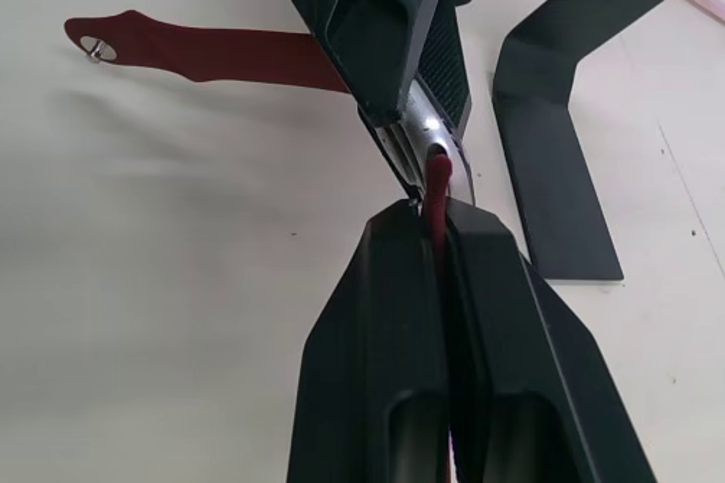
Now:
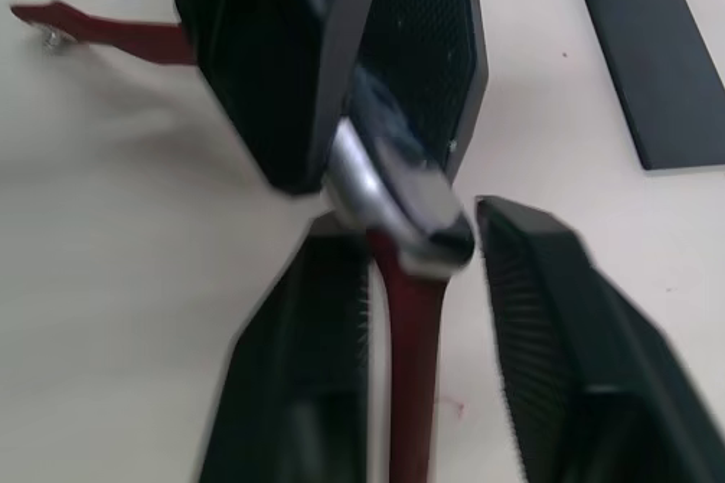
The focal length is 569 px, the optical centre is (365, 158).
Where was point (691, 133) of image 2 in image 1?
[575, 250]
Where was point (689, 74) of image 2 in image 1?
[577, 201]
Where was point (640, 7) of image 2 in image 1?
[542, 142]
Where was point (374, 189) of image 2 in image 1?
moved
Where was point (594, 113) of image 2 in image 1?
hidden
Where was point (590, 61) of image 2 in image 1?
[499, 181]
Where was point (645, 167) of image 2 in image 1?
hidden
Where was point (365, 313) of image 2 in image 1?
on the gripper
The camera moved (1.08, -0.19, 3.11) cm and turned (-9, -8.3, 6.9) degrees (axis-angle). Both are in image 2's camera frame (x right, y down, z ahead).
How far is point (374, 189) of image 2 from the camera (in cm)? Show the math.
Match in image 1: it moved, so can't triangulate
Estimated depth ≈ 6.9 cm
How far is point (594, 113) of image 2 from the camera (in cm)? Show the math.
Match in image 1: hidden, so can't triangulate
Estimated depth ≈ 20.7 cm
